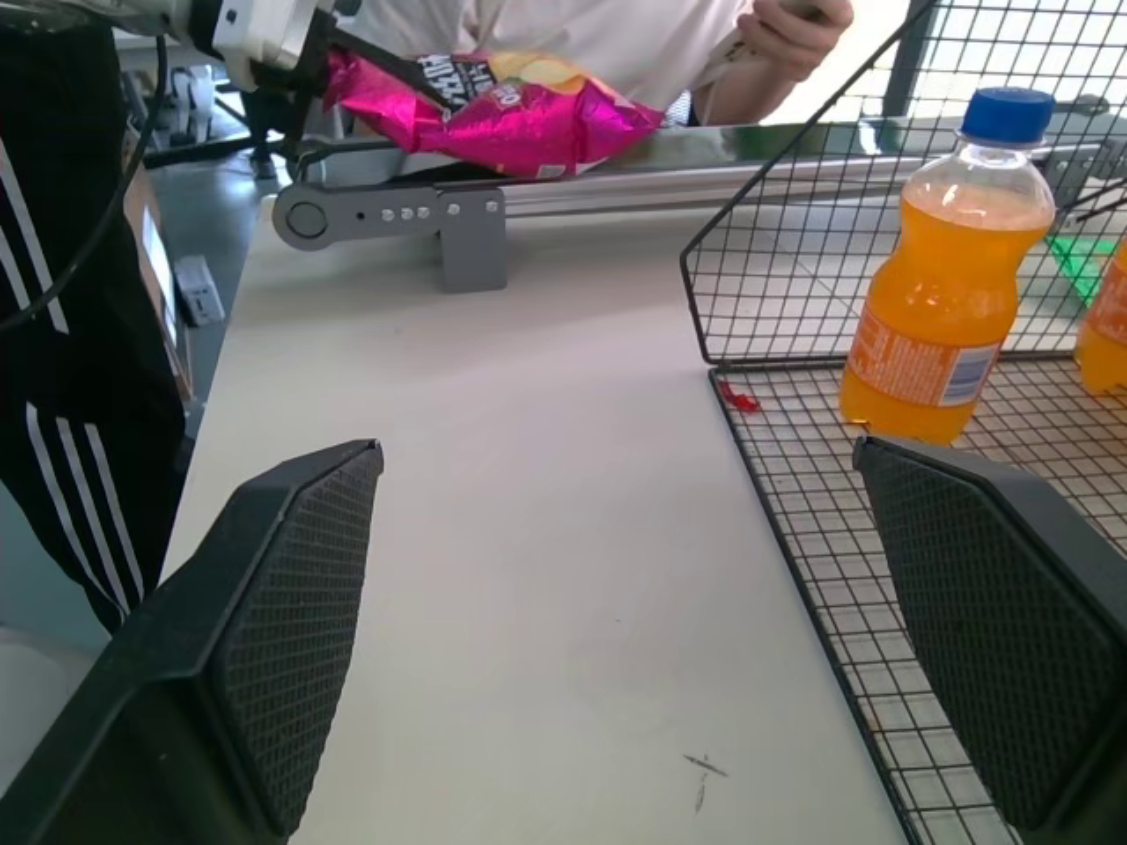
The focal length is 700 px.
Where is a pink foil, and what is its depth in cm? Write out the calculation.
Position in the image: (557, 132)
Edges: (327, 103), (640, 139)
Apparent size = √((640 - 327)² + (139 - 103)²) = 315 px
Physical size ≈ 18.7 cm
Depth = focal length · physical size / apparent size = 700 · 18.7 / 315 = 41.6 cm
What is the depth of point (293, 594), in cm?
6.9
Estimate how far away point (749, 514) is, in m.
0.306
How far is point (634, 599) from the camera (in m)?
0.271
